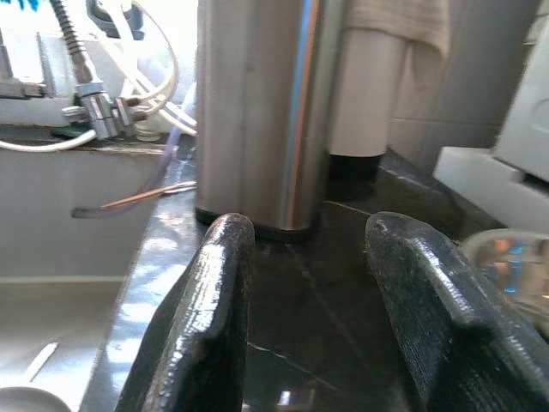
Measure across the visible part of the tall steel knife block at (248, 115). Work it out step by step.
Actual span ≈ 10.4 cm
Edges: (197, 115), (326, 117)
Span in pixels = √((326 - 197)² + (117 - 115)²) = 129 px
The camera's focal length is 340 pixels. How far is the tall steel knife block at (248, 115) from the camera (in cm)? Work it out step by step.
Depth = focal length · actual span / span in pixels = 340 · 10.4 / 129 = 27.4 cm
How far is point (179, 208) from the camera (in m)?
0.33
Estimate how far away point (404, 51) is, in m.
0.39
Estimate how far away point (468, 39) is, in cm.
53.7
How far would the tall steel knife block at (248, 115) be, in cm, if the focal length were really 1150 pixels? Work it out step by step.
Depth = focal length · actual span / span in pixels = 1150 · 10.4 / 129 = 92.7 cm
